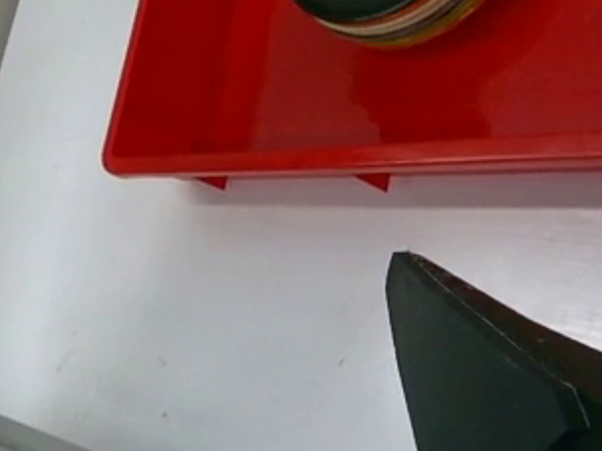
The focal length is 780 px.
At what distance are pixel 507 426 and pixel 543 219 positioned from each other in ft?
1.231

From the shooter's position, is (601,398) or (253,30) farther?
(253,30)

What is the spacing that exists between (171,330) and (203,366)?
0.046m

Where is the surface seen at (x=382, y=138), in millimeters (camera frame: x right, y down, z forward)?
(53, -59, 530)

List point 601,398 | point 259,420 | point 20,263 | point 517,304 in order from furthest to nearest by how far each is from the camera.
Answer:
point 20,263 > point 259,420 > point 517,304 > point 601,398

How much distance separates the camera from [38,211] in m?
0.771

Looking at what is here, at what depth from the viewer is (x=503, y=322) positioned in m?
0.110

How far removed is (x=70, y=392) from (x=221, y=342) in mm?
179

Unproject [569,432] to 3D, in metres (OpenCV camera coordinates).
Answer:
(0.026, 0.020, 0.083)

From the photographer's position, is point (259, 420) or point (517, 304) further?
point (259, 420)

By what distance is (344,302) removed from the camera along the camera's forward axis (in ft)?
1.714

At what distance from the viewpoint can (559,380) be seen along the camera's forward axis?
90 millimetres

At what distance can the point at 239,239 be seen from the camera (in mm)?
592

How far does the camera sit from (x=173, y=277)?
624mm

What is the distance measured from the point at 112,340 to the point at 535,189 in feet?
1.201

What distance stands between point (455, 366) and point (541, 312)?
1.141 ft

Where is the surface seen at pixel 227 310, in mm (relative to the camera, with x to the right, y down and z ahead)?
(-56, 63, 583)

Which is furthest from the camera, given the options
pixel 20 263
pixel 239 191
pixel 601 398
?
pixel 20 263

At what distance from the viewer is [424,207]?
1.651 feet

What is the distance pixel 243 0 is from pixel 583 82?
30.4 cm

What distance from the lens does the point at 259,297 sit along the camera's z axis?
0.567m

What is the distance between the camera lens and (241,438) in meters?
0.547
